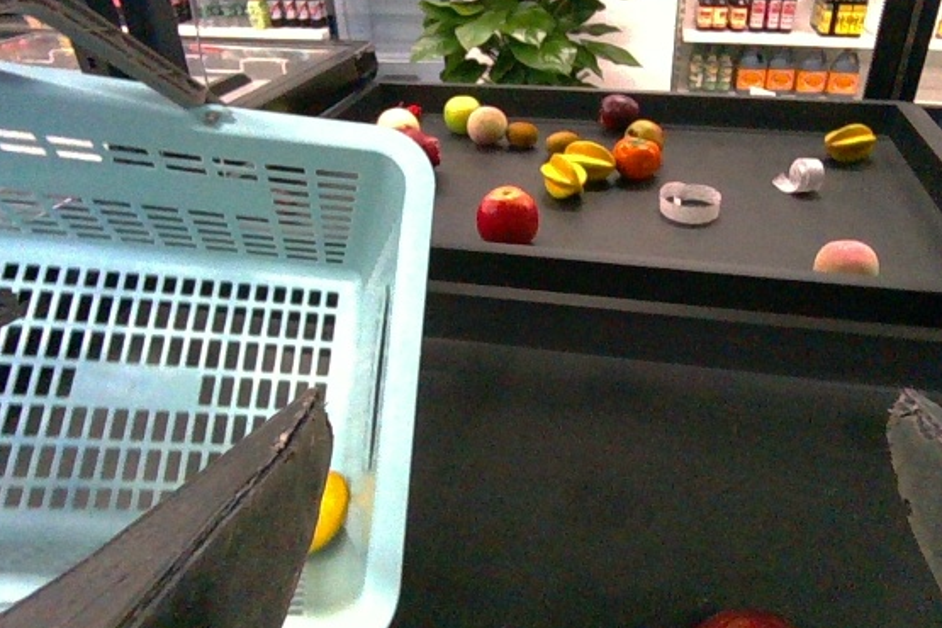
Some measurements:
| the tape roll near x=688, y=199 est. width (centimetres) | 9.9 |
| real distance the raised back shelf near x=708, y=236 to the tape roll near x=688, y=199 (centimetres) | 10.7 |
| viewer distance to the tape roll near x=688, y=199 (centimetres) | 113.1 |
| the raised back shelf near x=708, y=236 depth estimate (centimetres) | 104.7 |
